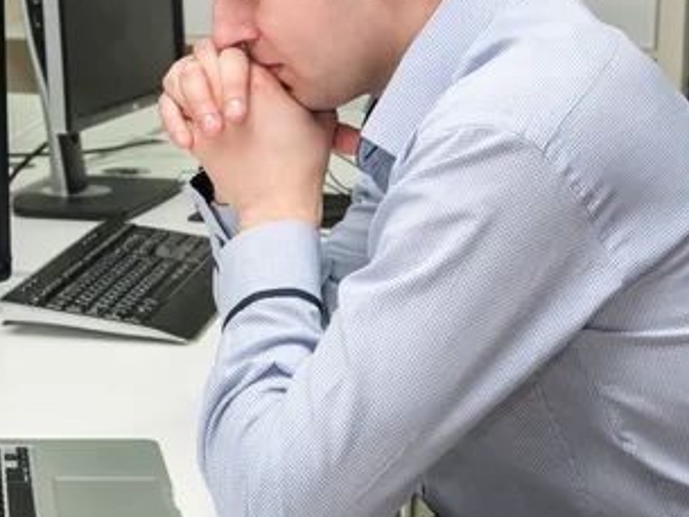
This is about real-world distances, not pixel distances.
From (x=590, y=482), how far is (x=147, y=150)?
5.44 ft

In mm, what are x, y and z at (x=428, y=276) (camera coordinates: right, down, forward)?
(49, 11, 995)

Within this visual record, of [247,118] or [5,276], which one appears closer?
[247,118]

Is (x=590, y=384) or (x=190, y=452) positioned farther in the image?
(x=190, y=452)

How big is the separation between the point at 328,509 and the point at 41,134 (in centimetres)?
177

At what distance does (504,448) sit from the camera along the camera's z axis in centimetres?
110

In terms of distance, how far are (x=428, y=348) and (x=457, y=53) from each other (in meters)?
0.25

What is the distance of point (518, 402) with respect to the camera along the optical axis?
1.08 meters

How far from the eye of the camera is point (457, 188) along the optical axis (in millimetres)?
997

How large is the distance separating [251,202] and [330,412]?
0.87ft

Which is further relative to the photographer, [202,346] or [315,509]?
[202,346]

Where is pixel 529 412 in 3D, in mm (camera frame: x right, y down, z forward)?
(119, 98, 1082)

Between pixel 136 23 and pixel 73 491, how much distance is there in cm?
112

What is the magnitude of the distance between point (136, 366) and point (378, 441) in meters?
0.56

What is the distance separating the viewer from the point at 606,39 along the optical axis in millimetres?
1089

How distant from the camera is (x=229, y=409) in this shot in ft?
3.59

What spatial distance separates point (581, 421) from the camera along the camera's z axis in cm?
108

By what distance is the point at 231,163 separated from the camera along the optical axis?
127 centimetres

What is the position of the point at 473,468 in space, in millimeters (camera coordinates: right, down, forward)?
(87, 142, 1137)

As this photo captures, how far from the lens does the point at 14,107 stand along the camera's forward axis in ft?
9.59

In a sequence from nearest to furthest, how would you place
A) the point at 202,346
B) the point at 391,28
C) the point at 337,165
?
the point at 391,28 → the point at 202,346 → the point at 337,165

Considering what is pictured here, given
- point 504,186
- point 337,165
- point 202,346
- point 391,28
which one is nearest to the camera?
point 504,186

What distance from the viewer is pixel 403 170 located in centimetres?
106
